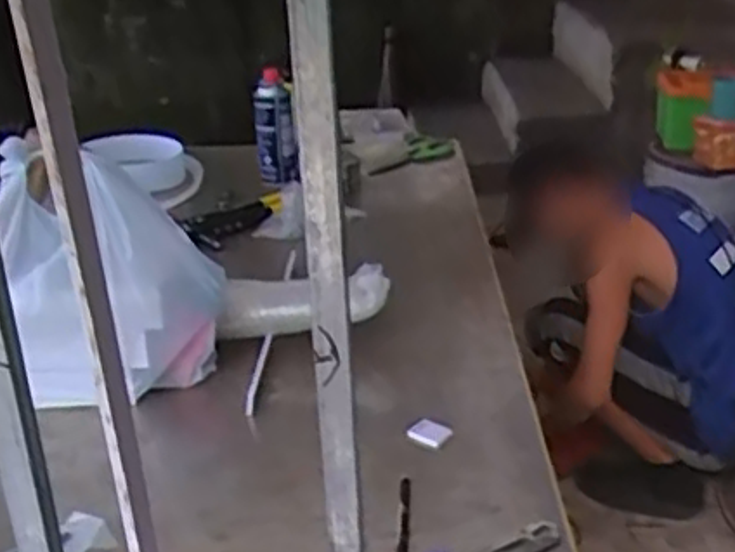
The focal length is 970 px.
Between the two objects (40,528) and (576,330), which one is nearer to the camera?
(40,528)

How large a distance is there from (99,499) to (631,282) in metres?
1.23

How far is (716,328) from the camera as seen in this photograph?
183.7 centimetres

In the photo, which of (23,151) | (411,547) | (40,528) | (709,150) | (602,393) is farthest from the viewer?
(709,150)

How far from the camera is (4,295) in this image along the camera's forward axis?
1.729 ft

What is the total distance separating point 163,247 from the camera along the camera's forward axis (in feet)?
3.30

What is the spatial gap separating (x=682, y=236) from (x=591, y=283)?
20.7 cm

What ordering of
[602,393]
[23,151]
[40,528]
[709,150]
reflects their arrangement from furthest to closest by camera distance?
1. [709,150]
2. [602,393]
3. [23,151]
4. [40,528]

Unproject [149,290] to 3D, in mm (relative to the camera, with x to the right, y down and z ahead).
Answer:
(-221, 15, 989)

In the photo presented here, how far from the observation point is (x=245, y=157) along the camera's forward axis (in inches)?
70.21

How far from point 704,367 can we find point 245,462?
1128 mm

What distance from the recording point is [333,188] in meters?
0.48

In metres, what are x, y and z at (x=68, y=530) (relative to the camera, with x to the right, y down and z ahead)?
(-0.258, 0.219, 0.840)

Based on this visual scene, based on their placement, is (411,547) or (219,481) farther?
(219,481)

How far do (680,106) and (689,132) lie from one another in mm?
81

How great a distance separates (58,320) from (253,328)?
0.768ft

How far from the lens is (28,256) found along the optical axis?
3.046 feet

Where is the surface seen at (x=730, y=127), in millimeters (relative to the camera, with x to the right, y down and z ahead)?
(919, -375, 2435)

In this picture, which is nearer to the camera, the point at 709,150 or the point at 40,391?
the point at 40,391

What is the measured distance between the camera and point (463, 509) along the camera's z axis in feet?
2.87

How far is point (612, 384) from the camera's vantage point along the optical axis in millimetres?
1769

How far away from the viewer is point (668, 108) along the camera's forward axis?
2565 mm

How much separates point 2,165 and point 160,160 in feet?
2.02
